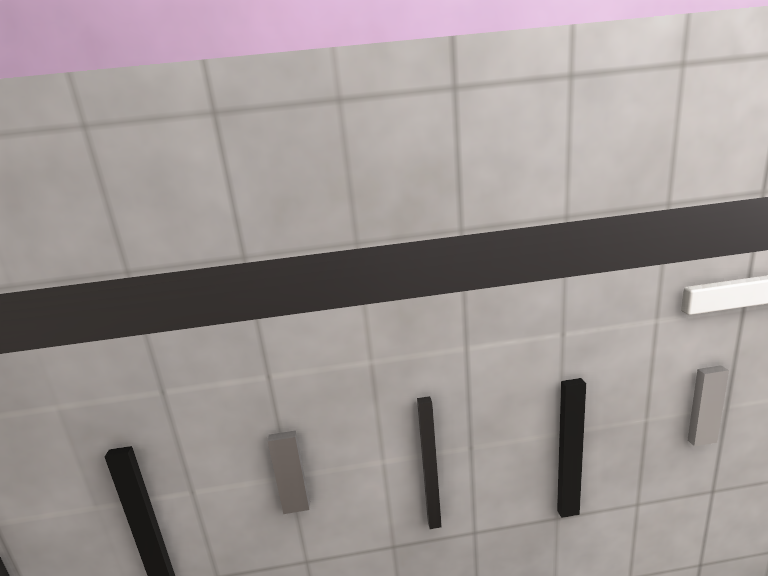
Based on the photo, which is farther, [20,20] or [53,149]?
[20,20]

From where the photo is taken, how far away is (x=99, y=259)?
0.763 m

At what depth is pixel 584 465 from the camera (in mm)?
1017

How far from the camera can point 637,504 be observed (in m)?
1.071

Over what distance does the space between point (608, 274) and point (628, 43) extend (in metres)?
0.372

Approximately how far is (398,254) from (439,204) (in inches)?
4.15

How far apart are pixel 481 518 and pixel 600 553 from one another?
316 millimetres

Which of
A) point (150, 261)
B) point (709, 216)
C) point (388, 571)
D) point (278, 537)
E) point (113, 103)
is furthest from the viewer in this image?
point (388, 571)

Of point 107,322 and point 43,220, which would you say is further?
point 107,322

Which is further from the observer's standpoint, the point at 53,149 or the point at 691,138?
the point at 691,138

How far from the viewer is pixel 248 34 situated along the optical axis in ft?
3.482

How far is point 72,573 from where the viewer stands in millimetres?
958

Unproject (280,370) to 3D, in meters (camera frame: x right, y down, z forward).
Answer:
(-0.182, 0.145, 0.863)

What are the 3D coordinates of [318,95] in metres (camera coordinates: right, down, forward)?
(-0.096, -0.283, 0.721)

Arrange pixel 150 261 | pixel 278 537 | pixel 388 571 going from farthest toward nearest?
pixel 388 571, pixel 278 537, pixel 150 261

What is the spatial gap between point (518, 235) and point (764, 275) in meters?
0.492

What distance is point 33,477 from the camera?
878 millimetres

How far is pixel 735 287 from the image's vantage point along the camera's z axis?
0.891m

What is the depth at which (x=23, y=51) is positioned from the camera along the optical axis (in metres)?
1.024

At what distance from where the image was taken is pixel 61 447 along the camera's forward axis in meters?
0.864

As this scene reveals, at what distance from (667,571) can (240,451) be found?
1031 millimetres

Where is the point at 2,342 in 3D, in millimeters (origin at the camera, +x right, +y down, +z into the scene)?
(-614, 88, 790)

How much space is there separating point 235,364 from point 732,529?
117.8 centimetres
